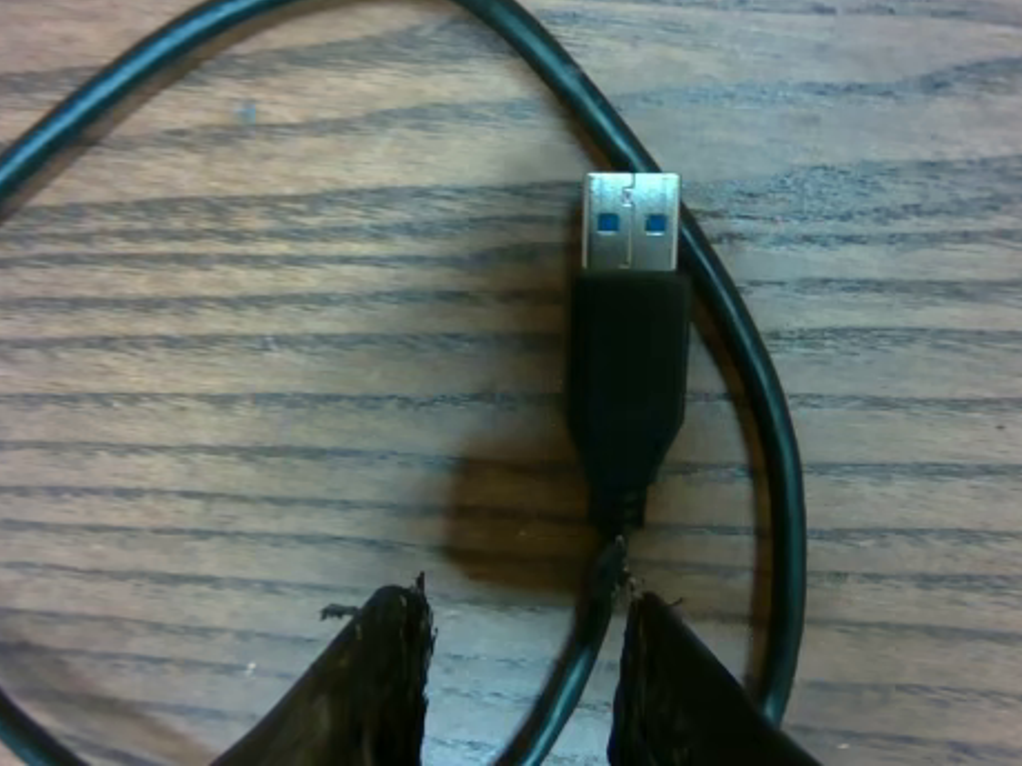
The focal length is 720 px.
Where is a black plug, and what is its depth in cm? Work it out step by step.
Pixel: (632, 296)
Opposite edges: (618, 534), (638, 173)
Size in pixels = sqrt((638 - 618)^2 + (534 - 173)^2) = 362 px
Actual size: about 5.2 cm
Depth = focal length * actual size / size in pixels = 720 * 5.2 / 362 = 10.3 cm
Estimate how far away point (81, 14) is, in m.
0.112
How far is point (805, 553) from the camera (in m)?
0.106
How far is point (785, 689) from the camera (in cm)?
10.7
